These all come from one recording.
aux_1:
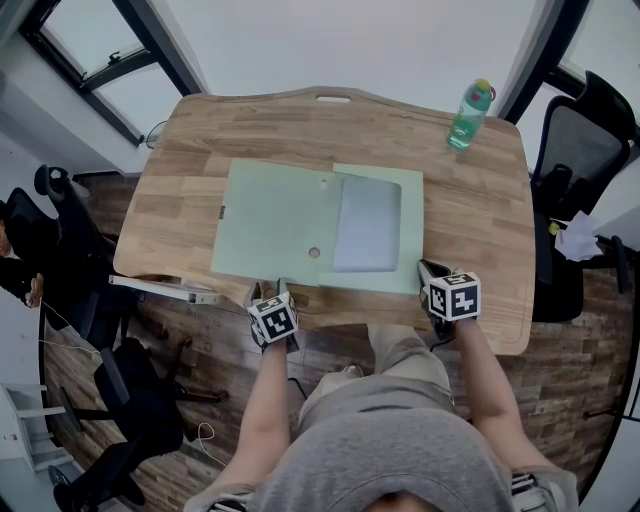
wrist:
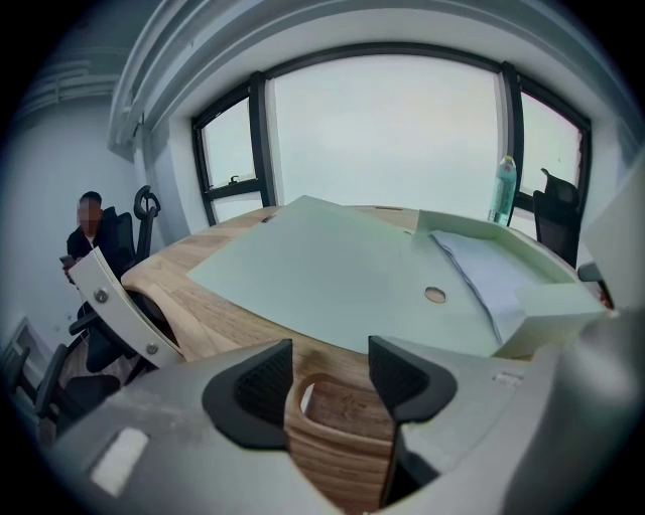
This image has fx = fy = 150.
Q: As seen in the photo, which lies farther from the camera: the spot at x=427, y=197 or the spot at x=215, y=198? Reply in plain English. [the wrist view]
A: The spot at x=215, y=198 is farther.
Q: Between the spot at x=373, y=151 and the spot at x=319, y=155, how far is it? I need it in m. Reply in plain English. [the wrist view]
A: 0.352 metres or so.
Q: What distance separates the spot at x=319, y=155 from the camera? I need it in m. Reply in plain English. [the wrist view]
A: The depth is 0.905 metres.
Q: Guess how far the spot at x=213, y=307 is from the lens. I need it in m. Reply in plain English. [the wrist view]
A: Depth: 0.160 metres.
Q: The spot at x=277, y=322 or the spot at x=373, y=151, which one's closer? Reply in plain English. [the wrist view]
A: Looks like the spot at x=277, y=322.
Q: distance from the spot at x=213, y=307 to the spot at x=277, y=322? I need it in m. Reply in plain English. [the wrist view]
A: Roughly 0.093 metres.
